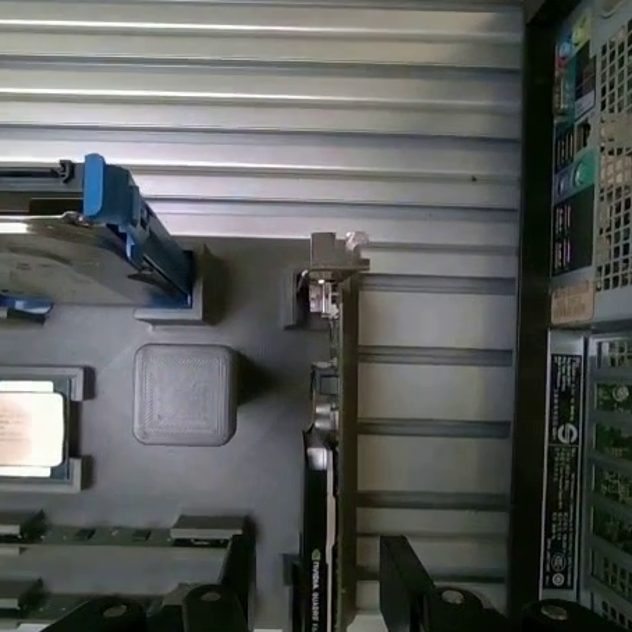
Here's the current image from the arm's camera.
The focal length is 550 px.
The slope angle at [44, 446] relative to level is 1°.
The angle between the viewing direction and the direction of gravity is 6°.
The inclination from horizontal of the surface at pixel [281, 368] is 1°.
